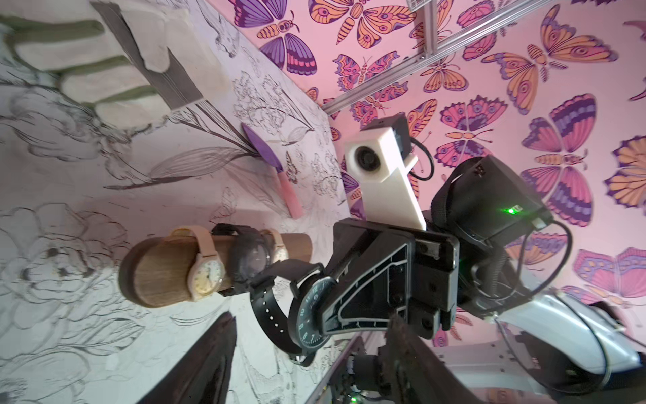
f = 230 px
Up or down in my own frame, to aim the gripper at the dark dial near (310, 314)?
Down
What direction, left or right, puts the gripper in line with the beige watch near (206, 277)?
Left
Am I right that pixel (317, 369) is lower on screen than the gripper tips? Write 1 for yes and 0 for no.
1
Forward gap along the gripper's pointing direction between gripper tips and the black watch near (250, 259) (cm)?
Approximately 11.5 centimeters
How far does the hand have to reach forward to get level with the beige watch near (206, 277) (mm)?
Approximately 82 millimeters
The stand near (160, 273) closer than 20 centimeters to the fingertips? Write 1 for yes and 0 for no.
1
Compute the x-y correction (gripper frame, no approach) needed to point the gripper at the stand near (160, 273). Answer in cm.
Left: 11.3 centimeters / down: 3.6 centimeters
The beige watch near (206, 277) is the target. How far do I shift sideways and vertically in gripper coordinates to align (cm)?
Left: 9.1 centimeters / down: 5.6 centimeters
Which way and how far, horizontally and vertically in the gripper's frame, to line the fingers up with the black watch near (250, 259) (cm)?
Left: 6.3 centimeters / down: 6.7 centimeters
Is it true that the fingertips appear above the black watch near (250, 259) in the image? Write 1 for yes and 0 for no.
0
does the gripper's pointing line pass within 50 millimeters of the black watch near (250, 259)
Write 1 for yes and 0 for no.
0
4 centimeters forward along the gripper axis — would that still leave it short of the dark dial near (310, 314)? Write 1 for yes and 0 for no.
0
